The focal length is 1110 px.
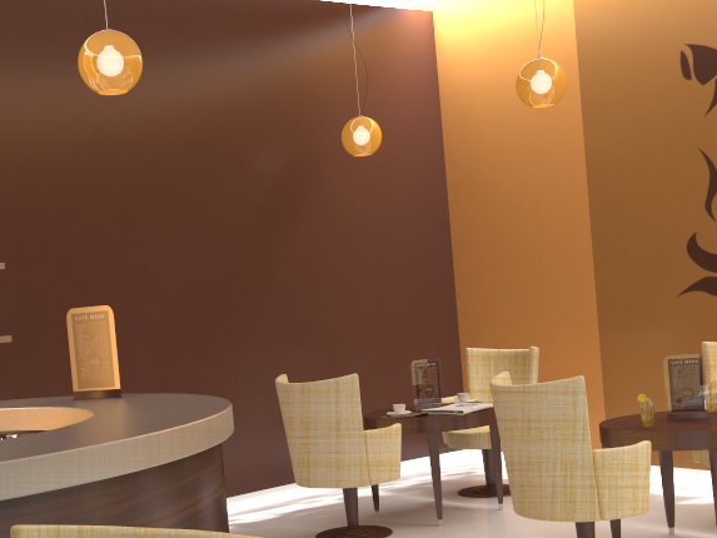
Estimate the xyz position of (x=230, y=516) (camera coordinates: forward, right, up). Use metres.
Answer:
(7.69, -0.90, -1.74)

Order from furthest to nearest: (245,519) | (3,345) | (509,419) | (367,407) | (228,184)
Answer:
(367,407) > (228,184) > (245,519) > (3,345) > (509,419)

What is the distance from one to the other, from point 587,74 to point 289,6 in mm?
2288

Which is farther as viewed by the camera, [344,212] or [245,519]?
[344,212]

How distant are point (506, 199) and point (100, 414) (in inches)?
216

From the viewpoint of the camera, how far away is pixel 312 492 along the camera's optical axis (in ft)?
27.7

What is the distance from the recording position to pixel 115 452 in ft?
10.1

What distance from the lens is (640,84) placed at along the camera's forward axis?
788 centimetres

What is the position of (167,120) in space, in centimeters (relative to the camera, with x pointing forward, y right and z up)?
(777, -134, 104)

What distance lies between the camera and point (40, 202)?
6877 mm

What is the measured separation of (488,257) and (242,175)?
87.0 inches

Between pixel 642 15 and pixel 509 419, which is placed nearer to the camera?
pixel 509 419

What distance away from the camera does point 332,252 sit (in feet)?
28.6

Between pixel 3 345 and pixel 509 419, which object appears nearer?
pixel 509 419

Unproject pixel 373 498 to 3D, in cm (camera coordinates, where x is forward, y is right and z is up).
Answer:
(728, 10, -152)

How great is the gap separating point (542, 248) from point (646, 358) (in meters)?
1.24

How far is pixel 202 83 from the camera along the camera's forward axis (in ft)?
26.3

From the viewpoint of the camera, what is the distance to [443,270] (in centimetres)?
942

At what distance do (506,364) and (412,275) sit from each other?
1358 millimetres

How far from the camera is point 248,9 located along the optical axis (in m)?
8.37

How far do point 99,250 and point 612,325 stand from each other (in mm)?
3689

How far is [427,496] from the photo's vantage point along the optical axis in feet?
26.0

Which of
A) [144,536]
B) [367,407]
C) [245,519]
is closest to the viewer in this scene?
[144,536]
